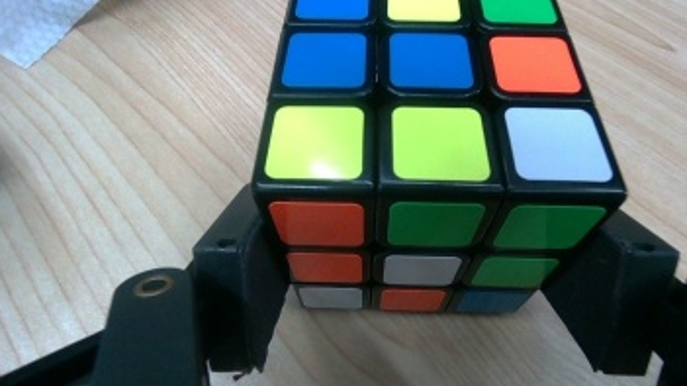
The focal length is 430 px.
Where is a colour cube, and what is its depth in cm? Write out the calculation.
Location: (437, 181)
Edge pixels: (261, 141), (610, 148)
Size in pixels = sqrt((610 - 261)**2 + (148 - 141)**2) = 349 px
Real size ~ 4.9 cm
Depth = focal length * real size / size in pixels = 430 * 4.9 / 349 = 6.0 cm
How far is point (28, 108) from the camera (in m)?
0.144
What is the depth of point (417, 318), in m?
0.109
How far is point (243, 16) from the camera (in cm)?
16.9
